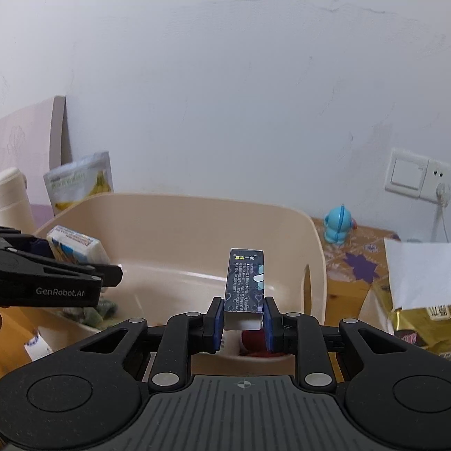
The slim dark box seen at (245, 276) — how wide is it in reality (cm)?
2.0 centimetres
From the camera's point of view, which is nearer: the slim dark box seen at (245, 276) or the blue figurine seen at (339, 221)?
the slim dark box
